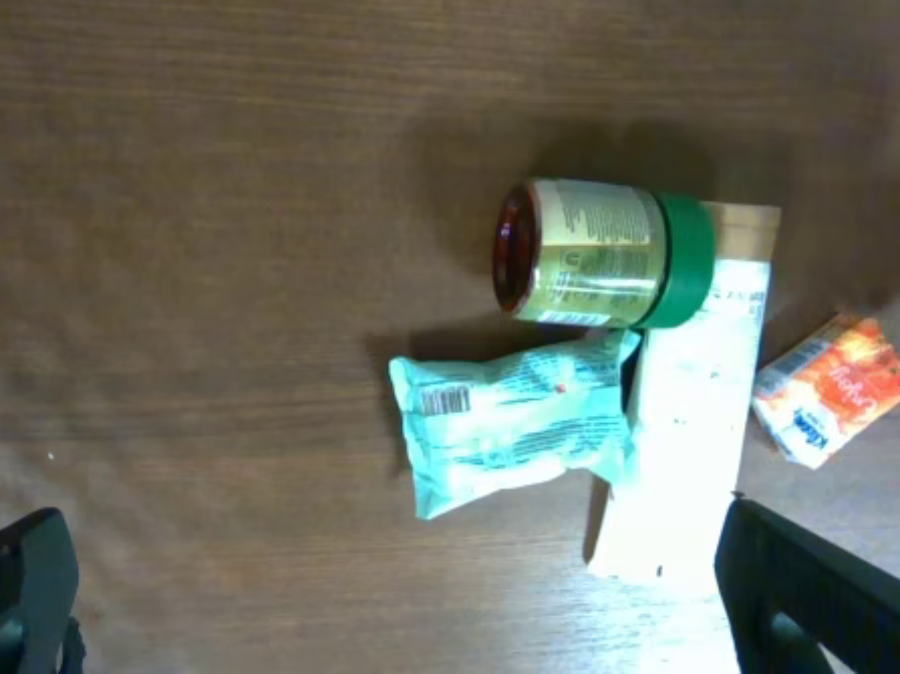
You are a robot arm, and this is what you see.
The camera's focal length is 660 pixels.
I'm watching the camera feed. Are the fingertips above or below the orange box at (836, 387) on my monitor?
below
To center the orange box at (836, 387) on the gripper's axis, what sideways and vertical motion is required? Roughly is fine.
232 mm to the right, 115 mm down
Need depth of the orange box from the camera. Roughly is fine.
345 mm
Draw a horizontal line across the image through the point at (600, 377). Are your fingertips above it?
no
